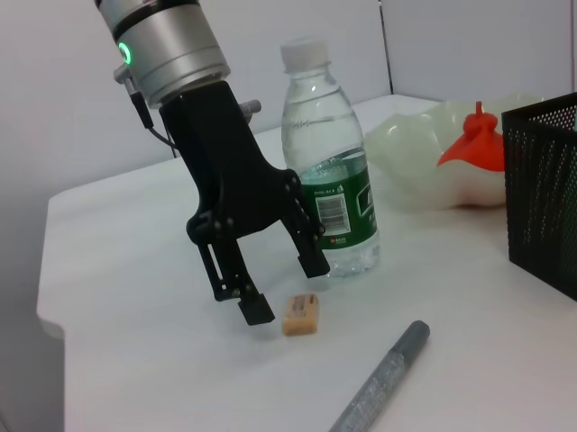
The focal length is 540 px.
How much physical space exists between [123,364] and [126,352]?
15 millimetres

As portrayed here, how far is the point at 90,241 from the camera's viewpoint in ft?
1.987

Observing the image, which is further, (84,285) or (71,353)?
(84,285)

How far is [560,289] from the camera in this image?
34.8cm

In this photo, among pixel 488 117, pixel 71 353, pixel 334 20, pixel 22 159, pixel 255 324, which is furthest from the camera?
pixel 334 20

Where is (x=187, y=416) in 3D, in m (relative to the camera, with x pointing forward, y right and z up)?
(0.314, -0.061, -0.114)

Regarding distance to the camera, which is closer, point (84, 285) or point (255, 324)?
point (255, 324)

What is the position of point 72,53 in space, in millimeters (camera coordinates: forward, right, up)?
(785, -316, 234)

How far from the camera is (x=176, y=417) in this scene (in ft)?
1.033

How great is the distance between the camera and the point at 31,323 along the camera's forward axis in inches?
34.84

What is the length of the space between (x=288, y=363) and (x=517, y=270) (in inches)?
6.84

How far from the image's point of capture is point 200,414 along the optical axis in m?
0.313

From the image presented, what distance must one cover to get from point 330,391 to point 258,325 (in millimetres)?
91

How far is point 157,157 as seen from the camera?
2.870 ft

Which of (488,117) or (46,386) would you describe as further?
(46,386)

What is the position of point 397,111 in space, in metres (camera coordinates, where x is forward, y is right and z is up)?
(0.861, 0.162, 0.168)

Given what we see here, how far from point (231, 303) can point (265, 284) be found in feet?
0.107

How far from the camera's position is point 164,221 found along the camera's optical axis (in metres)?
0.616

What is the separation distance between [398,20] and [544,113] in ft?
1.935

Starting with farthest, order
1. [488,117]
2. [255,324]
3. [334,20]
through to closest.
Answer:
1. [334,20]
2. [488,117]
3. [255,324]

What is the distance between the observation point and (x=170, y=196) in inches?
27.32

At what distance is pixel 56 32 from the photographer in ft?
2.526

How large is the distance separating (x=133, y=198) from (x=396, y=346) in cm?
49.8
